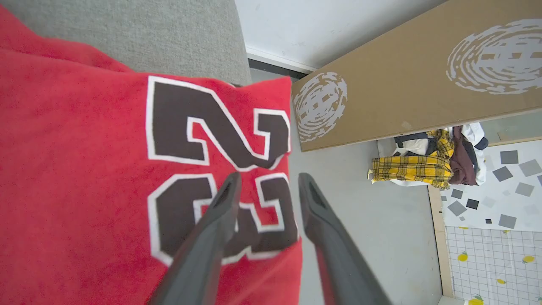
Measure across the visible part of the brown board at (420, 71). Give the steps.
Actual span ~ 25.0 cm
Endpoints: (411, 20), (431, 128)
Span in the image = sqrt((431 - 411)**2 + (128 - 20)**2) = 110 px
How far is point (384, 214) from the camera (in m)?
1.002
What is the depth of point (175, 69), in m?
0.140
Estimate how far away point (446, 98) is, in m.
0.424
